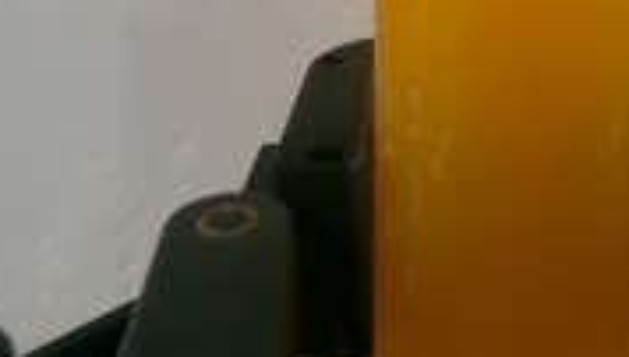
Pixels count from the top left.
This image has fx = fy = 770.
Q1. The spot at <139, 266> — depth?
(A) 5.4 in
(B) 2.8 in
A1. (A)

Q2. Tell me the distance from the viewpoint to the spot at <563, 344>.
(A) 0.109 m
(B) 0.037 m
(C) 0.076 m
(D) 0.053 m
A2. (C)

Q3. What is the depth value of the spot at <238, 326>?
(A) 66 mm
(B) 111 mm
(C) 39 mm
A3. (A)

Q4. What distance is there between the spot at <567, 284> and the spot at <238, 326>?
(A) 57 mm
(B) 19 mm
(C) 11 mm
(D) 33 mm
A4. (D)

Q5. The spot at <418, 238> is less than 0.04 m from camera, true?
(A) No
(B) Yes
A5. (A)

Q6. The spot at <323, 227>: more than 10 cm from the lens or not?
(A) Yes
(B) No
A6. (B)

